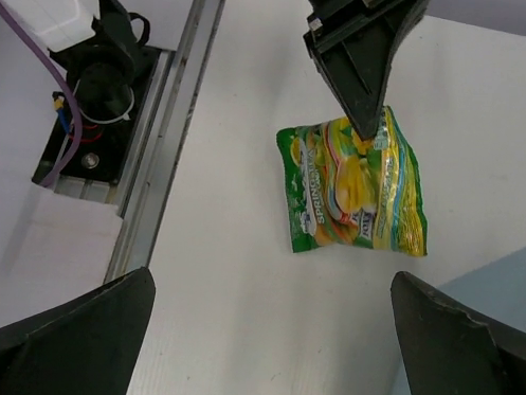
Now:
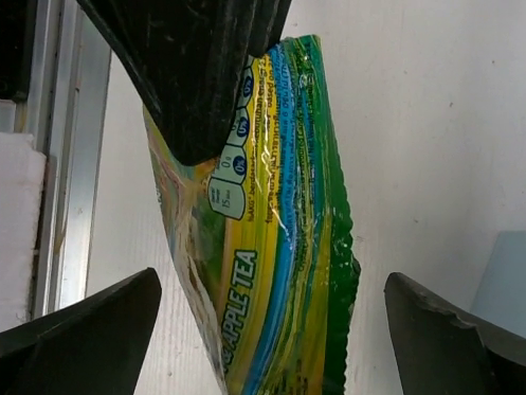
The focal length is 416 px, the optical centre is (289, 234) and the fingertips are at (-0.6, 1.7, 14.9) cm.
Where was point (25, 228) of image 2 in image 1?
[102, 264]
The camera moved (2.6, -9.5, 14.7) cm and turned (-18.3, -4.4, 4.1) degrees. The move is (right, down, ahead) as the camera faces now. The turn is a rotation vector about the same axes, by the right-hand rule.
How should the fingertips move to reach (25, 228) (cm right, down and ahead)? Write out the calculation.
Same point in image 1: (102, 264)
Lens distortion: small
Corrected for the turn = (102, 264) rotated by (18.3, 4.4, -4.1) degrees = (133, 142)
Parallax in x = 133 - 25 = 108 px
Pixels from centre = 133 - 289 = -156 px
Depth = (focal length × move right - pixels from centre × move ahead) / parallax = (416 × 2.6 - (-156) × 14.7) / 108 = (1081.6 - (-2293.2)) / 108 = 3374.8 / 108 = 31.2 cm
Right of the camera ≈ -20.0 cm
Down from the camera ≈ -0.5 cm
From the fingertips = (right, down, depth) - fingertips = (-20.0, -0.5, 31.2) - (-0.6, 1.7, 14.9) = (-19.4, -2.2, 16.3) cm
Between the fingers? no
